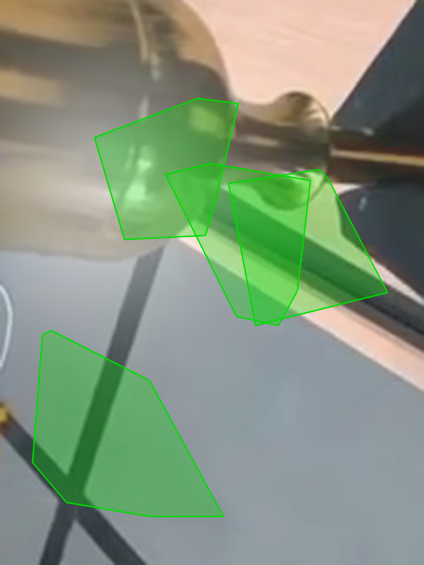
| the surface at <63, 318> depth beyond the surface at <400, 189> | 1.9 m |
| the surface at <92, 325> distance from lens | 1.9 m |
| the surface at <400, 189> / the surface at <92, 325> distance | 1.8 m |
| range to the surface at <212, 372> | 1.6 m |
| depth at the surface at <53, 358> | 2.0 m |
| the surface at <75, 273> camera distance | 1.9 m |
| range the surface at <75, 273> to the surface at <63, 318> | 0.1 m |
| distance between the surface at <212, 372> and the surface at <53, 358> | 0.5 m |
